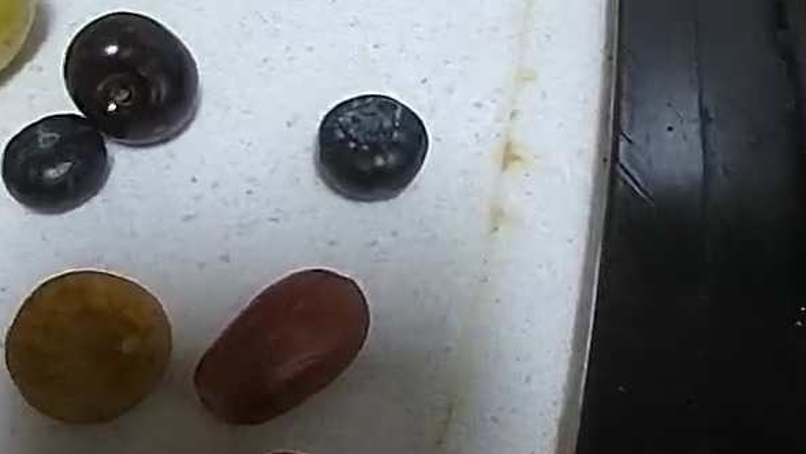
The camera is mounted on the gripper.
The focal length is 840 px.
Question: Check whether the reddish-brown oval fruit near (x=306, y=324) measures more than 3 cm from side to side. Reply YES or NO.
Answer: NO

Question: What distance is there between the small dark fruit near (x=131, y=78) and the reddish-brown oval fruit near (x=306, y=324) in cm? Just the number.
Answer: 6.6

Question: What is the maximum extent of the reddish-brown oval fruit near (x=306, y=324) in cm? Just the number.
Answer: 3.2

